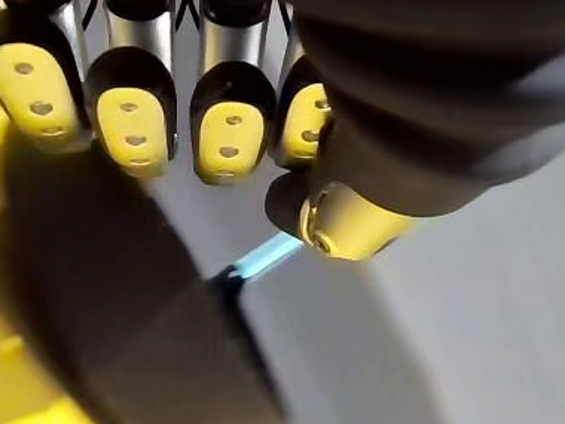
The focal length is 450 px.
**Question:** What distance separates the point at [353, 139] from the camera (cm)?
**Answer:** 7.6

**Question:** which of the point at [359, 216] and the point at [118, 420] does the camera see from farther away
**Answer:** point at [118, 420]

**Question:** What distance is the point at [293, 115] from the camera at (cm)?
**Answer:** 11.0

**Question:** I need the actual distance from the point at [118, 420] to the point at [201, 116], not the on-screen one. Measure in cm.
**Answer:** 16.6

